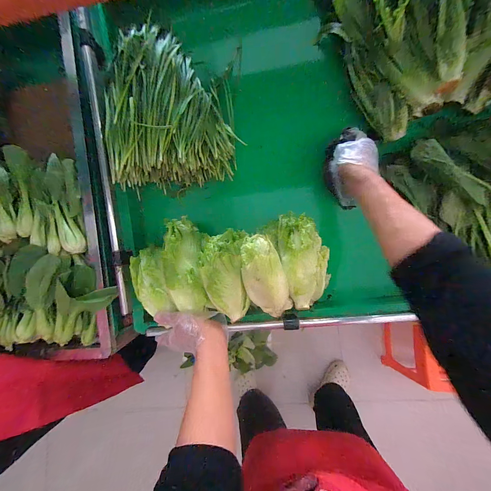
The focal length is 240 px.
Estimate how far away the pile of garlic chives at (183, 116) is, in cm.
51.7
